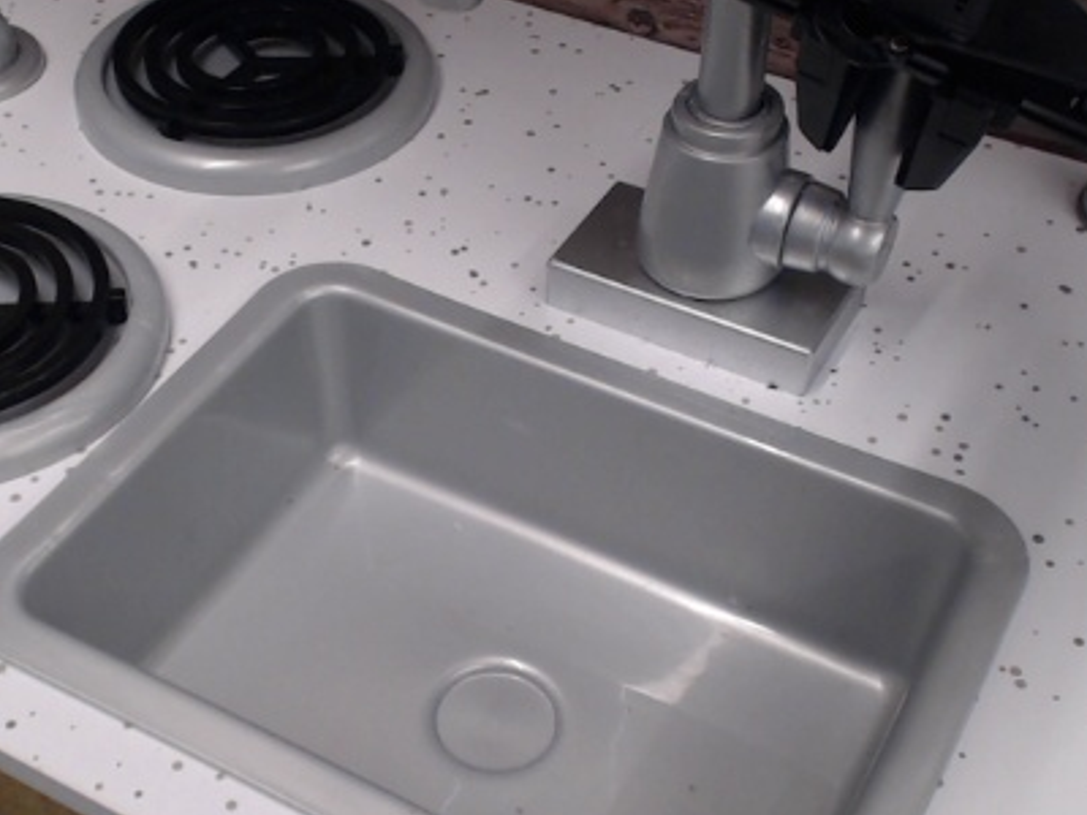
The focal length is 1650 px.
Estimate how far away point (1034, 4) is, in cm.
41.2
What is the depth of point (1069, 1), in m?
0.412
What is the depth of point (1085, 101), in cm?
41.7
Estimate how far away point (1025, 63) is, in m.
0.407
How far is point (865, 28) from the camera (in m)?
0.433
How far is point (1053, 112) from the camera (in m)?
0.422
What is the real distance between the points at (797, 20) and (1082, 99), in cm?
7.7
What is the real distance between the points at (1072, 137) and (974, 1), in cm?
5.3
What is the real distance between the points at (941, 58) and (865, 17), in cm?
2.3
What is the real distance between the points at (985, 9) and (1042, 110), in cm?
3.9
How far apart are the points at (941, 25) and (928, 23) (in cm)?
0.4
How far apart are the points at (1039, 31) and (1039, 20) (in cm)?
0.3
